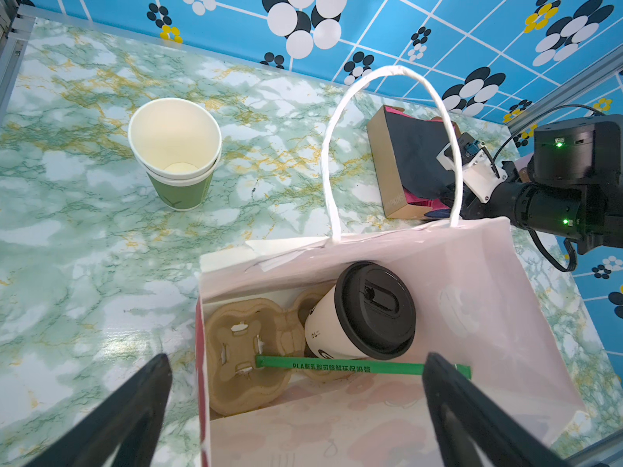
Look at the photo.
### fingertips to the white paper cup at column 174, row 130, full move in tool frame pls
left 0.137 m, then up 0.037 m, then forward 0.255 m

### From the wrist camera view, how far is the green straw at column 278, row 362 from the fingertips?
0.230 m

